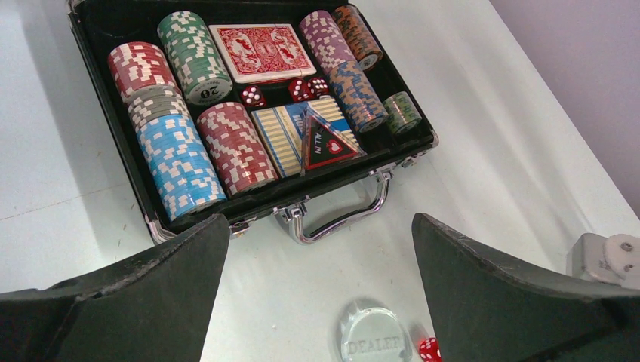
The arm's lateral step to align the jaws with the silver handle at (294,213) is 0.7 in to the left.
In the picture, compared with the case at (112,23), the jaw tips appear lower.
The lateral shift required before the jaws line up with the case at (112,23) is 6.4 in to the left.
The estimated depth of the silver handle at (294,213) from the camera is 9.9 in.
